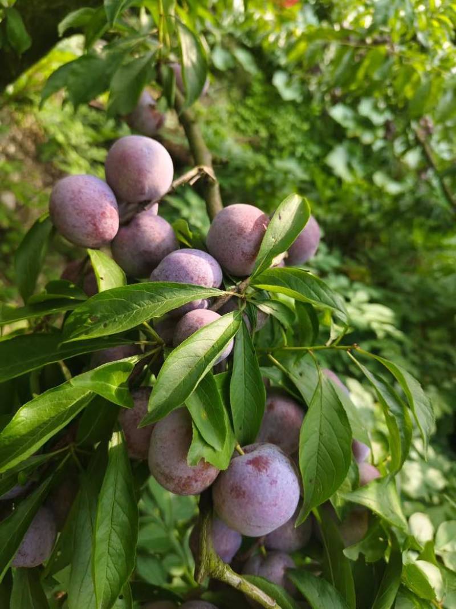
**I'm about to grab the purple plum at (256, 491). How wide is it in metres? A rough figure will do. Tell me briefly.**
About 0.04 m, judging by the image.

**What's the camera depth reading for the shaded leaf at (245, 389) in metres? A rough figure will do. Tell me briefly.**
Roughly 0.31 m from the viewpoint.

**What's the span of the green leaf at (129, 307) along its longest direction in metres? A rough figure will do. Tell me briefly.**
I'd say 0.07 m.

**How far away from the viewer does the purple plum at (256, 491) sit in metres? A rough figure will do. Tell me briefly.**
Looks like 0.30 m.

